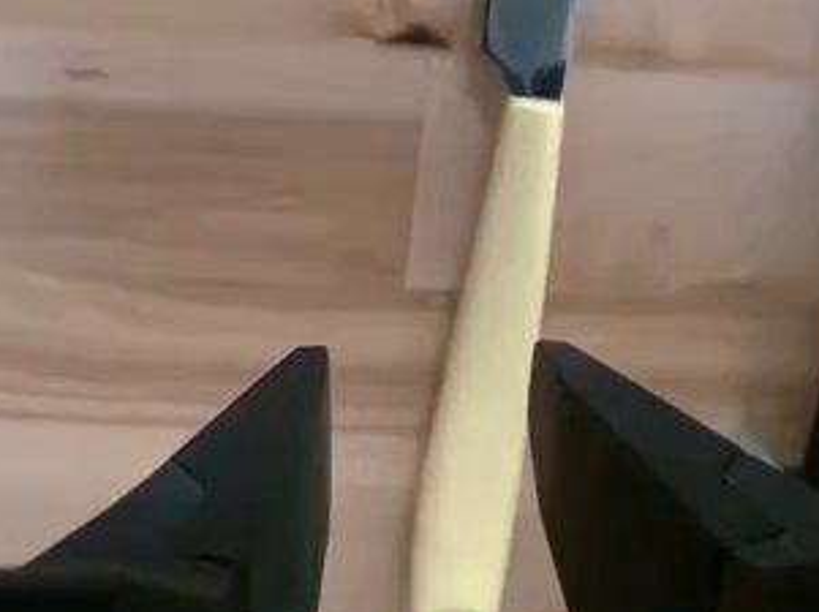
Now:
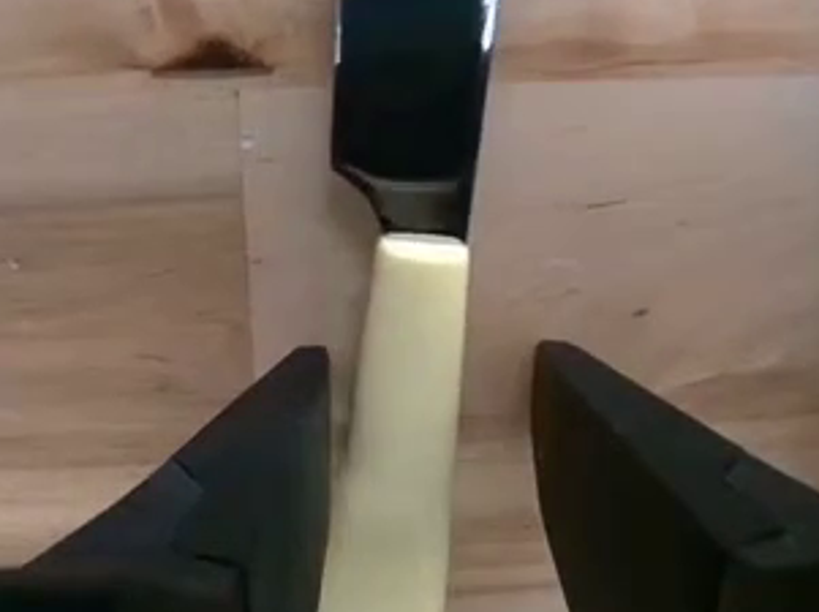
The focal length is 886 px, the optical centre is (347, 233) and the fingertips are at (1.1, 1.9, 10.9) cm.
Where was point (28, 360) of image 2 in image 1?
[270, 226]
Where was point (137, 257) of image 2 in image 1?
[351, 160]
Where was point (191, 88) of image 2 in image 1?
[400, 54]
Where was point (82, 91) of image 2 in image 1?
[333, 48]
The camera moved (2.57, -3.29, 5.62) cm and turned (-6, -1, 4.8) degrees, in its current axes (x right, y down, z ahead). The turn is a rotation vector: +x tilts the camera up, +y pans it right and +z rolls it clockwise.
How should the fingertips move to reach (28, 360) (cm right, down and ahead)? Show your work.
In image 1: (270, 226)
Lens distortion: small
With the camera's turn undone = (270, 226) rotated by (6, 1, -4.8) degrees = (281, 139)
Parallax in x = 281 - 28 = 253 px
Pixels from centre = 281 - 347 = -66 px
Depth = (focal length * move right - pixels from centre * move ahead) / parallax = (886 * 2.57 - (-66) * 5.62) / 253 = (2277.02 - (-370.92)) / 253 = 2647.94 / 253 = 10.5 cm
Right of the camera = (x - centre x) * depth / focal length = (28 - 347) * 10.5 / 886 = -3.8 cm
Down from the camera = (y - centre y) * depth / focal length = (360 - 233) * 10.5 / 886 = 1.5 cm
Offset = (right, down, depth) - fingertips = (-3.8, 1.5, 10.5) - (1.1, 1.9, 10.9) = (-4.9, -0.4, -0.4) cm
Between the fingers? maybe
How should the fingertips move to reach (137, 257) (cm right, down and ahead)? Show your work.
In image 1: (351, 160)
Lens distortion: small
With the camera's turn undone = (351, 160) rotated by (6, 1, -4.8) degrees = (356, 65)
Parallax in x = 356 - 137 = 219 px
Pixels from centre = 356 - 347 = 9 px
Depth = (focal length * move right - pixels from centre * move ahead) / parallax = (886 * 2.57 - 9 * 5.62) / 219 = (2277.02 - 50.58) / 219 = 2226.44 / 219 = 10.2 cm
Right of the camera = (x - centre x) * depth / focal length = (137 - 347) * 10.2 / 886 = -2.4 cm
Down from the camera = (y - centre y) * depth / focal length = (257 - 233) * 10.2 / 886 = 0.3 cm
Offset = (right, down, depth) - fingertips = (-2.4, 0.3, 10.2) - (1.1, 1.9, 10.9) = (-3.5, -1.6, -0.7) cm
Between the fingers? maybe
